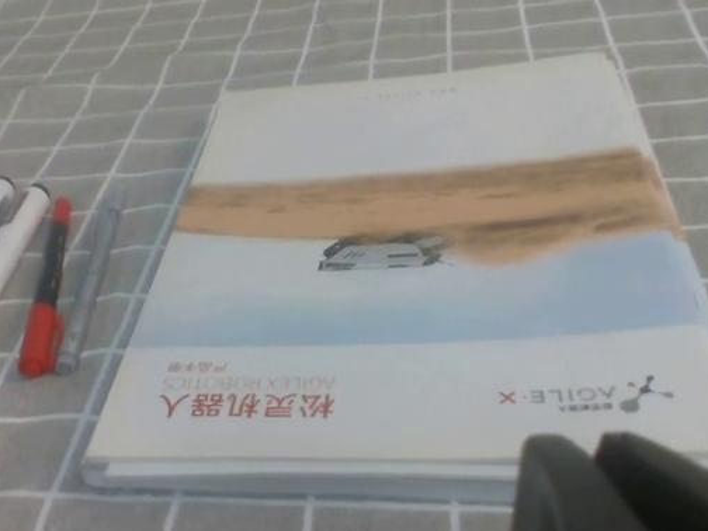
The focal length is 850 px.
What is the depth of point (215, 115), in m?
0.483
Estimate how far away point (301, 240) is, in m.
0.378
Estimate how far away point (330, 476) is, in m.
0.280
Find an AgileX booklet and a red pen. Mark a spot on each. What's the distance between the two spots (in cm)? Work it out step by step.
AgileX booklet: pixel (417, 274), depth: about 34.6 cm
Red pen: pixel (44, 336), depth: about 37.2 cm
Difference in the image plane: about 16.0 cm
Depth difference = 37.2 - 34.6 = 2.6 cm
Total distance = sqrt(difference in the image plane^2 + depth difference^2) = sqrt(16.0^2 + 2.6^2) = 16.2 cm
